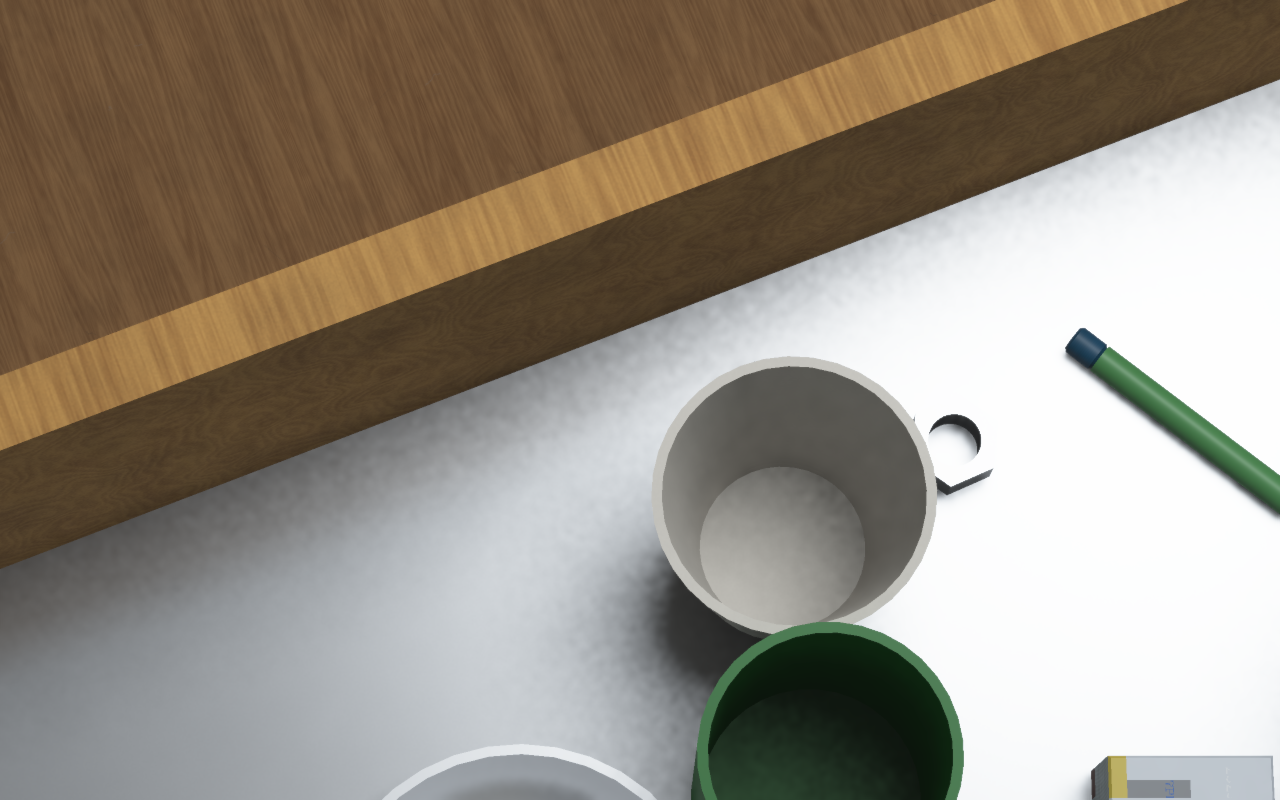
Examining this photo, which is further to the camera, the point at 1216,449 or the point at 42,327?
the point at 42,327

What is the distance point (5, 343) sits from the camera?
192.5 cm

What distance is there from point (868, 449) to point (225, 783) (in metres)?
0.222

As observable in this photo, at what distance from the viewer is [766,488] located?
1.009m

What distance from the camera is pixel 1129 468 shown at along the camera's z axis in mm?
1015

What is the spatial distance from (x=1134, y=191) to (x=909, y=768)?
200 mm

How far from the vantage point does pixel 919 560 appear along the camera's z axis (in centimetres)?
92.3

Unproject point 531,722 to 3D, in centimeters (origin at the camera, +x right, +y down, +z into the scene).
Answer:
(-3.3, 9.9, 99.6)

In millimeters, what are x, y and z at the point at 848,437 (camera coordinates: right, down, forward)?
(63, 11, 972)

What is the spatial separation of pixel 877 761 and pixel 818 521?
0.077 meters

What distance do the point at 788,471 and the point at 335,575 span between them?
0.145m

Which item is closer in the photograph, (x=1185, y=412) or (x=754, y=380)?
(x=754, y=380)

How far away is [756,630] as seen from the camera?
91.9 cm

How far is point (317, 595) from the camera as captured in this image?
3.297 feet

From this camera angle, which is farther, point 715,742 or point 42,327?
point 42,327

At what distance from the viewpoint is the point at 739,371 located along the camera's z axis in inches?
36.85

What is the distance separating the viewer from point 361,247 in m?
0.901
